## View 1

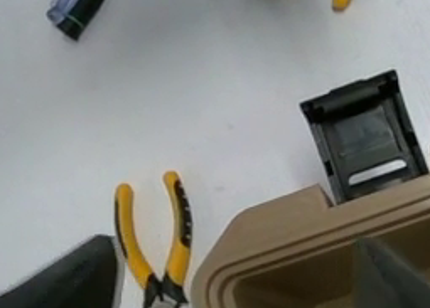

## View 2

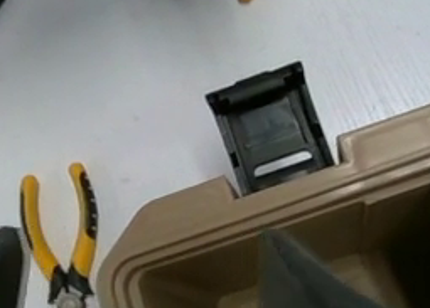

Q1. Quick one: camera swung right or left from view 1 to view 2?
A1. Right

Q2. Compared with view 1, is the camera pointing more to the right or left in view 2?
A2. Right

